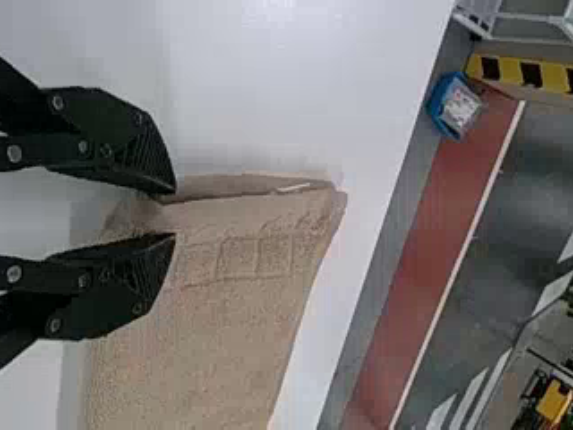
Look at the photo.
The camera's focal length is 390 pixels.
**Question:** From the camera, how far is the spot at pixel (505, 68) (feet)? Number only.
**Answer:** 5.6

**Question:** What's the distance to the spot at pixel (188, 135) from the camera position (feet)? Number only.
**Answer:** 0.7

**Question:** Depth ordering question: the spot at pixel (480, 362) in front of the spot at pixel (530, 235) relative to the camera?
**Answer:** no

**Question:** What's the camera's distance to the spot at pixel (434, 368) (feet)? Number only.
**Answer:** 11.5

